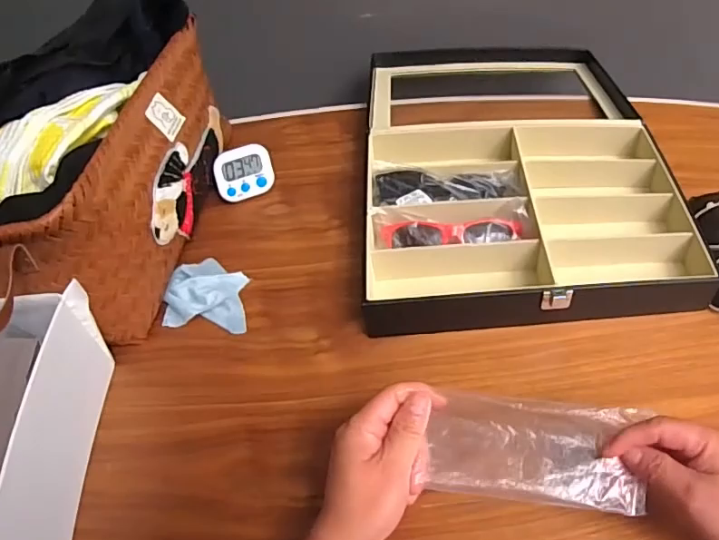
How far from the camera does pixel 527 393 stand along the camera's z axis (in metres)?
0.449

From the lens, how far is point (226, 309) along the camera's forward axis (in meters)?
0.546

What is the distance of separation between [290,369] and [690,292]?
1.263 feet

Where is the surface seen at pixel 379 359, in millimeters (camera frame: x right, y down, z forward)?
(17, 79, 493)

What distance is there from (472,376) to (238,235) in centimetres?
30.2

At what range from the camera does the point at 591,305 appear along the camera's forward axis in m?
0.475

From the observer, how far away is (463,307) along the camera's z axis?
1.566 ft

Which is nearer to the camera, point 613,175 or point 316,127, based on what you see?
point 613,175

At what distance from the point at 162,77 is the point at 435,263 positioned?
35.0 centimetres

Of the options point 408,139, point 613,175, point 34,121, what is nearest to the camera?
point 34,121

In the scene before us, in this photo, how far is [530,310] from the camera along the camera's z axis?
474 millimetres

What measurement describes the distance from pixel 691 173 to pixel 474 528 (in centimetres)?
50.5

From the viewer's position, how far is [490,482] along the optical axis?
349 mm

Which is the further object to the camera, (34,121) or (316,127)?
(316,127)

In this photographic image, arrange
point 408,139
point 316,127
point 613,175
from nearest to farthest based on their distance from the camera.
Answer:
point 613,175
point 408,139
point 316,127

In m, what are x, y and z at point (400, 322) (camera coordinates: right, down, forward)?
(0.036, 0.046, 0.491)

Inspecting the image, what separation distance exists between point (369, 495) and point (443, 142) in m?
0.408

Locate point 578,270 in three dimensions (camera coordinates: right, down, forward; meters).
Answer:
(0.190, -0.002, 0.462)

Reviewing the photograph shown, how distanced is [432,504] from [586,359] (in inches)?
7.39

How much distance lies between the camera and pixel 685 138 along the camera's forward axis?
2.120ft

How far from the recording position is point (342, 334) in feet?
1.686

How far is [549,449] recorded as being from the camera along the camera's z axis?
1.145 feet
